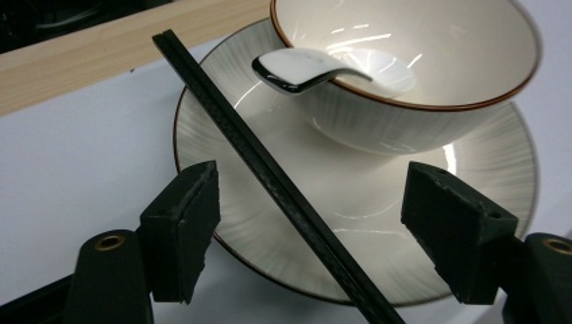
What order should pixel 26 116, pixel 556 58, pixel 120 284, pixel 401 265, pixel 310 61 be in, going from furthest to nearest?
pixel 556 58
pixel 26 116
pixel 401 265
pixel 310 61
pixel 120 284

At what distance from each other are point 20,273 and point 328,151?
0.164 m

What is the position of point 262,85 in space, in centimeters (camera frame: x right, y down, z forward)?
(-1.5, -4.9, 18.8)

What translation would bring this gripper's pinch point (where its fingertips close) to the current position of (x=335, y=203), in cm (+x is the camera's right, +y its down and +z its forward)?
(1.6, 1.4, 3.9)

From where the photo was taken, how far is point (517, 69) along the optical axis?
12.1 centimetres

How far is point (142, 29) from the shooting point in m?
0.261

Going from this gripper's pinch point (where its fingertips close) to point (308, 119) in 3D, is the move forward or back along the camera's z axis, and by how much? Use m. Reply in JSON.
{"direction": "forward", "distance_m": 0.024}

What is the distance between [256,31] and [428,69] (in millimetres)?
105

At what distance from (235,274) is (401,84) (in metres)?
0.135

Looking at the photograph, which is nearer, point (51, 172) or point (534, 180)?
point (534, 180)

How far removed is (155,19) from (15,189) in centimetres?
18.4

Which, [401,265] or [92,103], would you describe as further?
[92,103]

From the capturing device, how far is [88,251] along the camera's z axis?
5.9 cm

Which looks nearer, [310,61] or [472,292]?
[472,292]

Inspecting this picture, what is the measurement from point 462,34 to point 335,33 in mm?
66

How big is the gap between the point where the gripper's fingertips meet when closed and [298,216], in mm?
15

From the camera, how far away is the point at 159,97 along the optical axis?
192 mm

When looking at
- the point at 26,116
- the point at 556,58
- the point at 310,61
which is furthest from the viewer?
the point at 556,58

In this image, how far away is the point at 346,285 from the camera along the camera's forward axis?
0.107m

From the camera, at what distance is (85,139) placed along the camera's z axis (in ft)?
0.576

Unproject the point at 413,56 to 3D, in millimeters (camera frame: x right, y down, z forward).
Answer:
(73, -61, 167)

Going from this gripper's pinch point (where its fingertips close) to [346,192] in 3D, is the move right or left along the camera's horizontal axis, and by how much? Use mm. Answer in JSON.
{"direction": "right", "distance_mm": 22}

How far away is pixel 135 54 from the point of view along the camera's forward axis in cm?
24.4

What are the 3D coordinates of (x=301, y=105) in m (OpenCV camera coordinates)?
(0.007, -0.025, 0.129)

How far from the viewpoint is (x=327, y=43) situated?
0.552 ft

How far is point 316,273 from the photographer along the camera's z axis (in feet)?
0.396

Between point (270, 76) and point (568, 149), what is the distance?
0.214 meters
